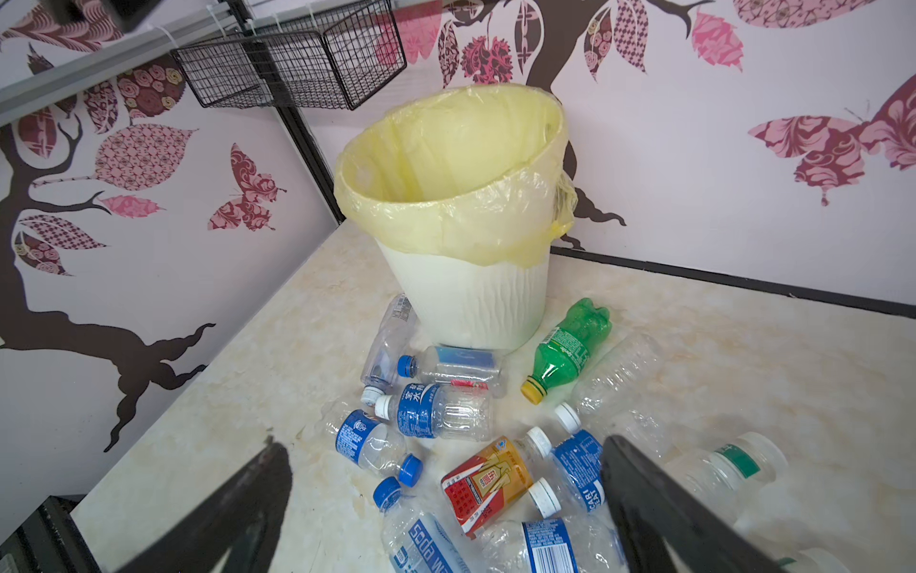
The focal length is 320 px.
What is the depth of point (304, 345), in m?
0.61
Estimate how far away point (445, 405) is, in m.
0.41
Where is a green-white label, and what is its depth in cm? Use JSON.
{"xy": [730, 450], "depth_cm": 33.0}
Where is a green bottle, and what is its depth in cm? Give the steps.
Position in the image: (570, 343)
Edges: (526, 397), (602, 307)
Apparent size = sqrt((602 - 526)**2 + (397 - 307)**2) = 118 px
Physical size ~ 16.2 cm
Distance from the camera = focal length * physical size / apparent size = 320 * 16.2 / 118 = 43.9 cm
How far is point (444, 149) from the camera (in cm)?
51.5
